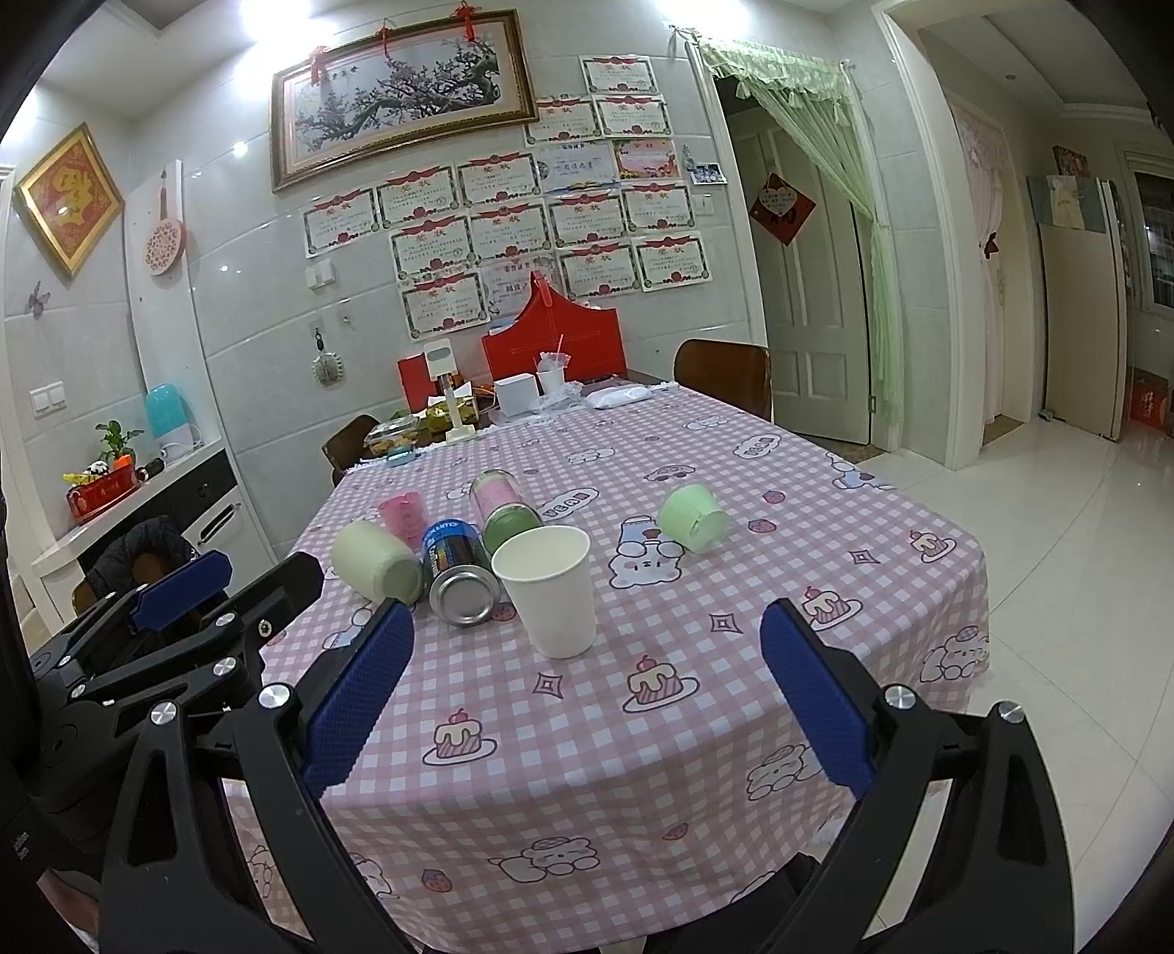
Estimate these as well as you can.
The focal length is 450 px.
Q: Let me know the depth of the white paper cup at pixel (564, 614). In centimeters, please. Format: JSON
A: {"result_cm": 31.6}
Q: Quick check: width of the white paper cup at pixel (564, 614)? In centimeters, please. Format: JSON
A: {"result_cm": 6.1}
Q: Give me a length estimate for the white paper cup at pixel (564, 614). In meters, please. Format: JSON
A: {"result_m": 0.104}
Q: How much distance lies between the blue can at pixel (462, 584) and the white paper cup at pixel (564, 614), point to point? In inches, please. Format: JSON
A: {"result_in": 4.2}
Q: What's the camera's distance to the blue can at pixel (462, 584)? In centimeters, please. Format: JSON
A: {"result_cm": 37.2}
